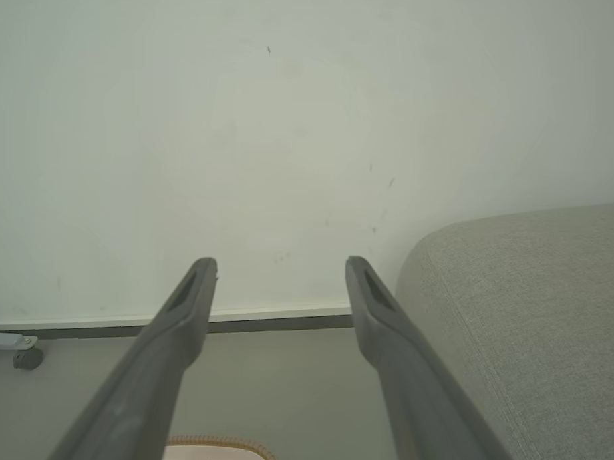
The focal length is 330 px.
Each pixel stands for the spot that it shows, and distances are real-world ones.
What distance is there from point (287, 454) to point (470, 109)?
25.55 inches

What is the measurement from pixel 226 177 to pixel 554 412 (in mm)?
556

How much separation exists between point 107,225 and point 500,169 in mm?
769

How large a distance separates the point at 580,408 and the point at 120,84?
71.0cm

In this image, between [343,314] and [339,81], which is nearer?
[339,81]

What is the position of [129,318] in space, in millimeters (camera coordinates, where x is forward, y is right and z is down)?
(772, -452, 224)

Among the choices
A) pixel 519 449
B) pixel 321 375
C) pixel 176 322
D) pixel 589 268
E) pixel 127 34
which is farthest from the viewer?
pixel 321 375

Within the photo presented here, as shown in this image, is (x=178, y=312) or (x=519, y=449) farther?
(x=519, y=449)

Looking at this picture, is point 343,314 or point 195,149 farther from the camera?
point 343,314

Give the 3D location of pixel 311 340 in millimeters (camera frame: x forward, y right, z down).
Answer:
(730, 10, 258)

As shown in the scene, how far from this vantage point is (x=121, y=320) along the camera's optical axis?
772 millimetres

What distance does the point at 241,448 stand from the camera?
41.1cm

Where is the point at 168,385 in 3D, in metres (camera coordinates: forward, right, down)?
(0.071, -0.033, 0.037)

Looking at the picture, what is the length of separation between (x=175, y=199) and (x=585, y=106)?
723 mm

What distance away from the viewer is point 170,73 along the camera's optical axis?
1.733 feet

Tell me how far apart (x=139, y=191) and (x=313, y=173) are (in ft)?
1.126

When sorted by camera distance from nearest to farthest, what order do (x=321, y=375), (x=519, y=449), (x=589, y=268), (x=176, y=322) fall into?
1. (x=176, y=322)
2. (x=519, y=449)
3. (x=589, y=268)
4. (x=321, y=375)

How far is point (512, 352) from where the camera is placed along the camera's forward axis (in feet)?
0.904

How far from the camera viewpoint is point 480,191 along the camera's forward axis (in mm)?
593

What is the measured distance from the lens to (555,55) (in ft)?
1.622

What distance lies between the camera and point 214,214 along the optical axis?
2.095 feet

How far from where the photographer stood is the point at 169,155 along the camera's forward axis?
589 mm

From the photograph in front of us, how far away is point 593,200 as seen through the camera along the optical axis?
588 mm
